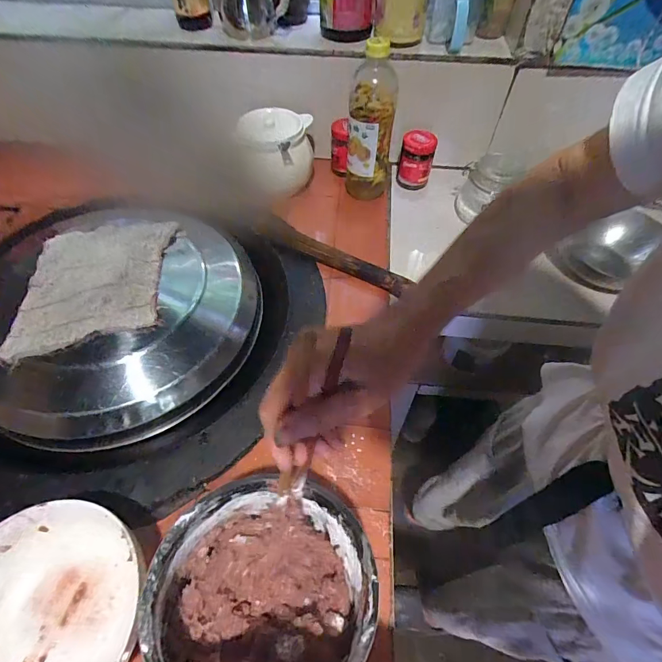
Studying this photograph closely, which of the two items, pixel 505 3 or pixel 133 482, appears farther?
pixel 505 3

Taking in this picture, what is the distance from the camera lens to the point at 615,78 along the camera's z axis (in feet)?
2.306

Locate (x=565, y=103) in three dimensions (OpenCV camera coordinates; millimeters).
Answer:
(448, -435, 723)

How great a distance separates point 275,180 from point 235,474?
0.560 m

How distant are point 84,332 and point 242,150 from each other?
426 mm

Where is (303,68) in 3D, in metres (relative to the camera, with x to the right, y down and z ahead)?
(-0.053, -0.503, 0.726)

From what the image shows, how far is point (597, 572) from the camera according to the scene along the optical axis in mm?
350

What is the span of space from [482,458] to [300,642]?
16.37 inches

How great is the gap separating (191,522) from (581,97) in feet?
3.078

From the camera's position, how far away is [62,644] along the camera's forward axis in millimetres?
369

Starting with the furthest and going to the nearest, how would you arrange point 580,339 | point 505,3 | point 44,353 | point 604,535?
point 505,3
point 580,339
point 44,353
point 604,535

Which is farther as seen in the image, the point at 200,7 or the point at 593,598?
the point at 200,7

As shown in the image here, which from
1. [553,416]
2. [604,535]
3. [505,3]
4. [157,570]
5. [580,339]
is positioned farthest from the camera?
[505,3]

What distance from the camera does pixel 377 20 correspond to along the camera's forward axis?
2.535 feet

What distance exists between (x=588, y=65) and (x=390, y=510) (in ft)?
2.764

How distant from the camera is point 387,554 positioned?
41.9 cm

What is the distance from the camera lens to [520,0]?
738 mm

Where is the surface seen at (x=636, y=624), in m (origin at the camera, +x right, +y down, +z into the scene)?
(0.264, 0.254, 0.328)

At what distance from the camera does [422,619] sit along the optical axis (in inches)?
38.79

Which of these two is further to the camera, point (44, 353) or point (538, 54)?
point (538, 54)

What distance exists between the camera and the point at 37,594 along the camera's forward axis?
38.8cm

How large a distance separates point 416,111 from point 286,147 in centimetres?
29.7

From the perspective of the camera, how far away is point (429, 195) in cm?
79.7
